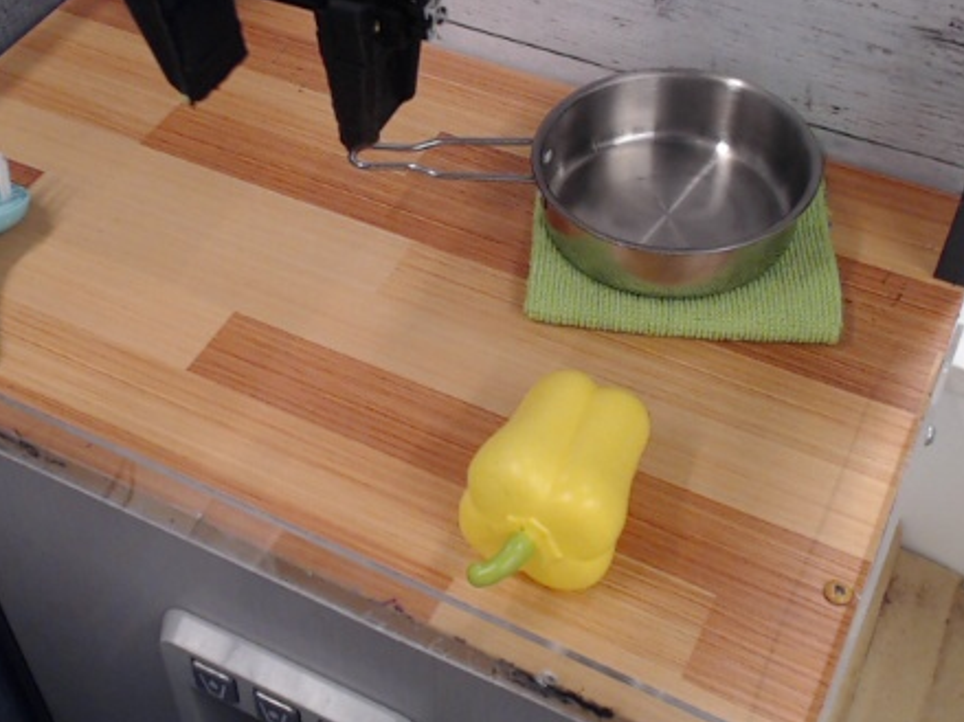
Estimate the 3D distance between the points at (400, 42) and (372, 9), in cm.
3.4
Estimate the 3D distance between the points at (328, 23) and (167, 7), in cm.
5.7
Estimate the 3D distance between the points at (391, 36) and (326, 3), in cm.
1.9
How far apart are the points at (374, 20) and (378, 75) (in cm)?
1.6
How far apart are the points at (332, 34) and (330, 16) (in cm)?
0.5
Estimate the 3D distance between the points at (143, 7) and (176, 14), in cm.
0.9
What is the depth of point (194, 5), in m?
0.36
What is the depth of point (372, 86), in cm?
33.1
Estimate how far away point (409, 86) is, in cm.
35.8
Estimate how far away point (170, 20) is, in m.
0.36
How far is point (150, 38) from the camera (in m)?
0.36
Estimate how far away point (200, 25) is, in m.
0.37
